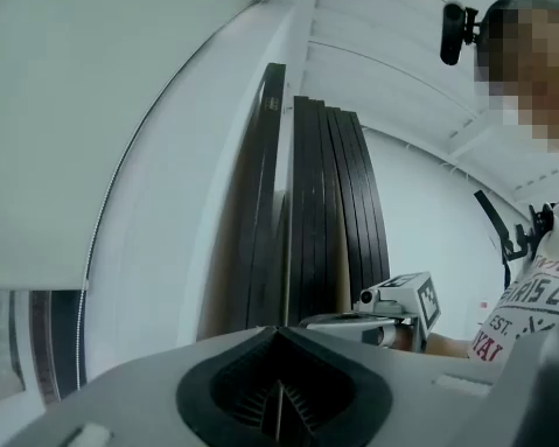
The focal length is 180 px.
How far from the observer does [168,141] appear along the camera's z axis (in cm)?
34.2

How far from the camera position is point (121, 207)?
0.991ft

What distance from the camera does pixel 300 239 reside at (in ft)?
1.468

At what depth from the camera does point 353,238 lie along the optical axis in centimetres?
45.7

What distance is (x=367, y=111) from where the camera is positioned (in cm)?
159.0

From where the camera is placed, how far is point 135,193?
1.020ft

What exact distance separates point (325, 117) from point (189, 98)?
1.440 feet

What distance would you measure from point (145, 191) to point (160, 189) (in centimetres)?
3.9

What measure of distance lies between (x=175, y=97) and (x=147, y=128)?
116mm

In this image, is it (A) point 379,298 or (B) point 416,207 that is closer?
(A) point 379,298

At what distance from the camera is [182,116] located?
1.185ft

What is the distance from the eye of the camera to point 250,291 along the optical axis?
30.8cm

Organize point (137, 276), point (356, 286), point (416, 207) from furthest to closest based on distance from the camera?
point (416, 207) > point (356, 286) > point (137, 276)

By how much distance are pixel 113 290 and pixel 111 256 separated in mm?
71

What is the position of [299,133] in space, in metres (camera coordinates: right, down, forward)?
(0.065, -0.291, 0.546)

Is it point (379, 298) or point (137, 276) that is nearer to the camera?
point (379, 298)

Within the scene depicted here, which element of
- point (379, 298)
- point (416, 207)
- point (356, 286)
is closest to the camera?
point (379, 298)

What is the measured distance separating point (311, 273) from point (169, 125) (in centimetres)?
50.0

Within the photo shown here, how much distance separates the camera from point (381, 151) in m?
1.628

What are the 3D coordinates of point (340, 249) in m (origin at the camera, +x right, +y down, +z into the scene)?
(0.162, 0.066, 0.452)

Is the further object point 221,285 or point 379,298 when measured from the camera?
point 221,285

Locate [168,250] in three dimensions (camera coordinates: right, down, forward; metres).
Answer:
(-0.204, 0.046, 0.287)

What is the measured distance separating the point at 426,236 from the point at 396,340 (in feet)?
5.794
